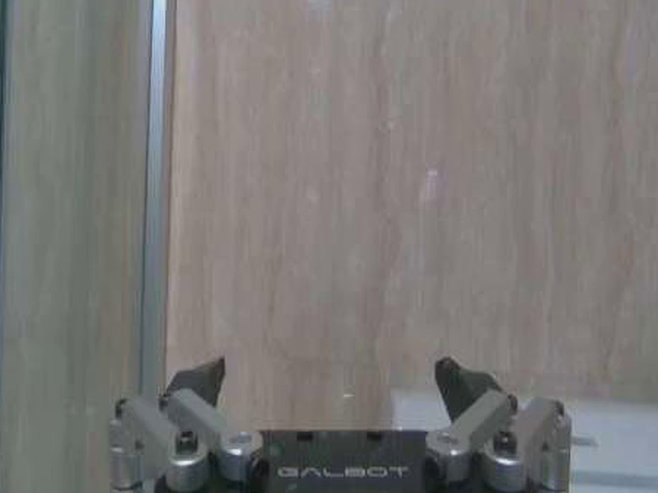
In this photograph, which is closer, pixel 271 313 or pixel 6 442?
pixel 6 442

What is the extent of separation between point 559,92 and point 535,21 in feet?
0.317

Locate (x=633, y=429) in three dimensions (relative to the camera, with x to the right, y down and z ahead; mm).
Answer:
(372, 168, 593)

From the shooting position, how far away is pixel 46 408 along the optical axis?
538 mm

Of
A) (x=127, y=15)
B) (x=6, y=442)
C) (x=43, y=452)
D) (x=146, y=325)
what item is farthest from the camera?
(x=146, y=325)

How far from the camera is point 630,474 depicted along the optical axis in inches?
20.42

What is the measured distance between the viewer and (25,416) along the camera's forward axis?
49.8 centimetres

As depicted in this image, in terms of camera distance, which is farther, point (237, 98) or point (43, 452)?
point (237, 98)

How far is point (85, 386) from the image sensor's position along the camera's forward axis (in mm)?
634

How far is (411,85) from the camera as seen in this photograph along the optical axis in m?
0.780

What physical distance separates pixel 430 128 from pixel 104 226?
51.5 centimetres

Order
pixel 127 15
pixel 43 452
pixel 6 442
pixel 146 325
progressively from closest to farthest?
1. pixel 6 442
2. pixel 43 452
3. pixel 127 15
4. pixel 146 325

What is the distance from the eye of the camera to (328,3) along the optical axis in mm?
792

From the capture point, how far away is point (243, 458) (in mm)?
130

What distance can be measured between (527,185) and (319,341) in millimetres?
392

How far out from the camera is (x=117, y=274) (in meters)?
0.701

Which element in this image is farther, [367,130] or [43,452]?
[367,130]

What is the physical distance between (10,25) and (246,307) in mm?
461

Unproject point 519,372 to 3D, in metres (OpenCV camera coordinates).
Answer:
(0.311, 0.154, 0.788)

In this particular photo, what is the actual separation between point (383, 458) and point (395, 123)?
68.0 cm

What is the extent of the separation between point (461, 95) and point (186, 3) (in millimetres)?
484

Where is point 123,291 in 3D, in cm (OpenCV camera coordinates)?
(-32.2, 5.3, 72.3)

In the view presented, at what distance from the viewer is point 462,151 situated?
0.779 m
